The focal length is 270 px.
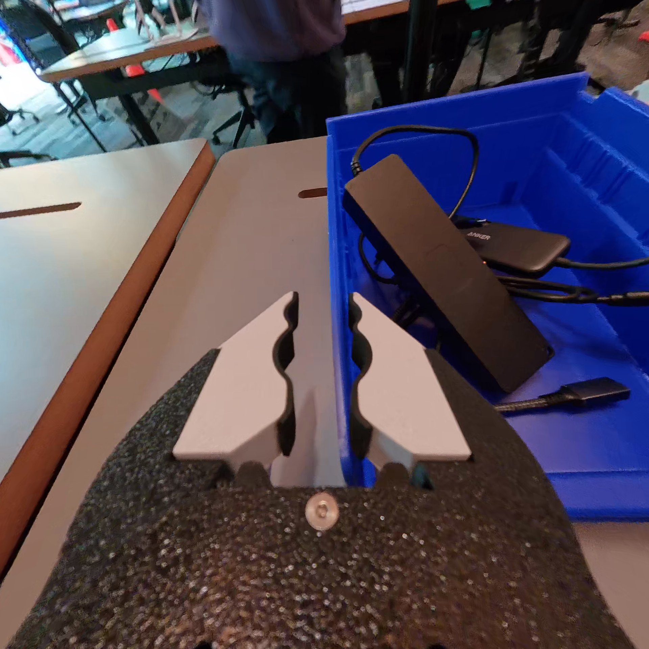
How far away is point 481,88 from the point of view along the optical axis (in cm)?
204.3

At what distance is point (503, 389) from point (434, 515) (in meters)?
0.16

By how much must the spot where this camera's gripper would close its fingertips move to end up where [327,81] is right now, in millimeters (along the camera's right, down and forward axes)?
(10, -752, 707)

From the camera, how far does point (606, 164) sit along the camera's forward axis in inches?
7.98

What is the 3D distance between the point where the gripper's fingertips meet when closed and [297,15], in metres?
0.95

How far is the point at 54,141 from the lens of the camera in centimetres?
299.3

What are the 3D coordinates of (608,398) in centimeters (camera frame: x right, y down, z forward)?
(17.8, 4.6, 17.0)

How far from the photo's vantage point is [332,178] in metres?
0.19

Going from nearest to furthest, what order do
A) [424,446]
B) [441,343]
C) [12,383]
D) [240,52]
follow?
1. [424,446]
2. [441,343]
3. [12,383]
4. [240,52]

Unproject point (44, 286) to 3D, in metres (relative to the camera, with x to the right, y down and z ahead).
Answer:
(-0.308, -0.041, 0.299)

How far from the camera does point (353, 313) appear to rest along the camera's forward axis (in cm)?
12.6

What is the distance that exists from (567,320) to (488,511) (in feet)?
0.74

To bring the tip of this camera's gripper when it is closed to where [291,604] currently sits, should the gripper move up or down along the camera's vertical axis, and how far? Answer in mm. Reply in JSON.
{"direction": "down", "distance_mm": 55}

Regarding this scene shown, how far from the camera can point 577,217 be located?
0.743 feet

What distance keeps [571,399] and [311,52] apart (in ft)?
3.36

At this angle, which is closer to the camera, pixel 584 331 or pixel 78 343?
pixel 584 331

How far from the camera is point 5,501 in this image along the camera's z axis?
18.4 cm

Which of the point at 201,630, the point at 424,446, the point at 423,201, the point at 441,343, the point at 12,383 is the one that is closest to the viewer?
the point at 201,630

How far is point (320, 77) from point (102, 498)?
1128 millimetres

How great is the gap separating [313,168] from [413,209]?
0.921 feet

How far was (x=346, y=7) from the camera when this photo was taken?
1.11 m

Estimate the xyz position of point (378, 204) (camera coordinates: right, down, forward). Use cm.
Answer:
(3.6, -8.1, 18.3)

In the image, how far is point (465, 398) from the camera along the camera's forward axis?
0.08 m

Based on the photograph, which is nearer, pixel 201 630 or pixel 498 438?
pixel 201 630

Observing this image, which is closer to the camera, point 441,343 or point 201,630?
point 201,630

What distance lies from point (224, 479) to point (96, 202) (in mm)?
497

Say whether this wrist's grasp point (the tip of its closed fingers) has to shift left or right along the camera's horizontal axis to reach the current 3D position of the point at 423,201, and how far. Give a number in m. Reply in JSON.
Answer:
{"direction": "right", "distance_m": 0.067}
